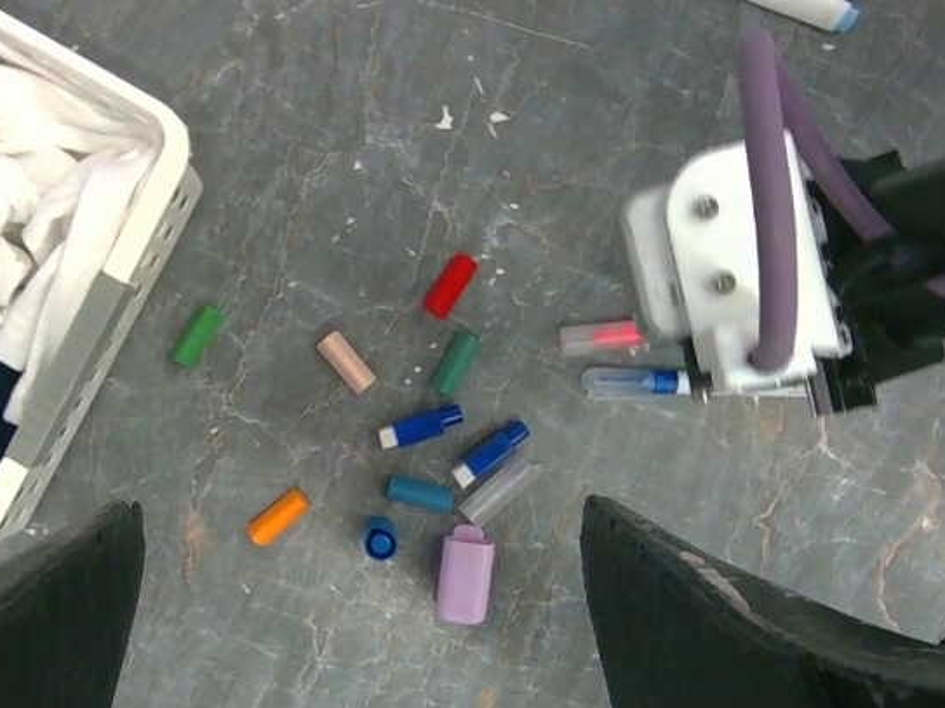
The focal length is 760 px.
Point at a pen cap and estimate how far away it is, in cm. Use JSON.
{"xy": [517, 474], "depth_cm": 35.9}
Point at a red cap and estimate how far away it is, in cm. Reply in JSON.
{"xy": [462, 268], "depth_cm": 35.2}
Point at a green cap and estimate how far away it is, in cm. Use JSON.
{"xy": [462, 352], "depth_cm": 35.2}
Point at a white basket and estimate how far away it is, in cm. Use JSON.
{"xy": [67, 387], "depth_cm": 28.1}
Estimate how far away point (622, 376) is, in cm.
35.7
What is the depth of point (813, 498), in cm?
36.6
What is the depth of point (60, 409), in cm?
28.3
